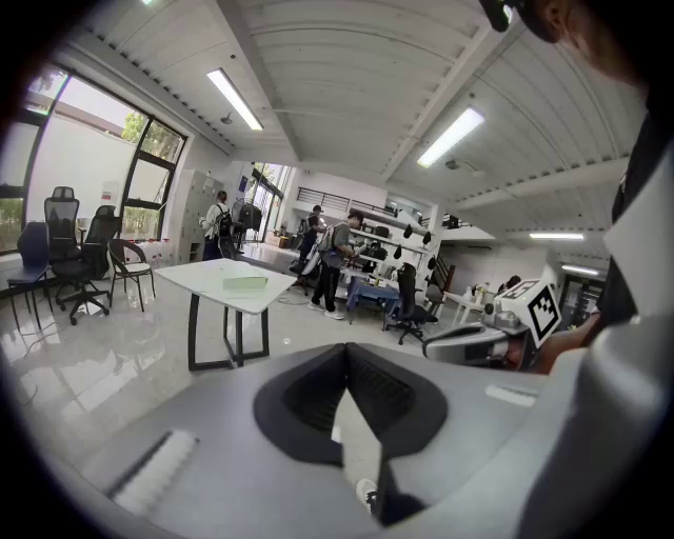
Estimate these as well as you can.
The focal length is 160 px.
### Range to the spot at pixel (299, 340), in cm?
165.8 cm.

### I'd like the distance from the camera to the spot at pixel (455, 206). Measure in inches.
127.9 in.

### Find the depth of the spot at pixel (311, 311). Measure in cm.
246.2 cm.

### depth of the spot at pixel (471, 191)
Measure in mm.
2469 mm.

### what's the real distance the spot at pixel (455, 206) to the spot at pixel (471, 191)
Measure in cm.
80.2 cm.

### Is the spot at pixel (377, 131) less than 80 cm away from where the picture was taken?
No.

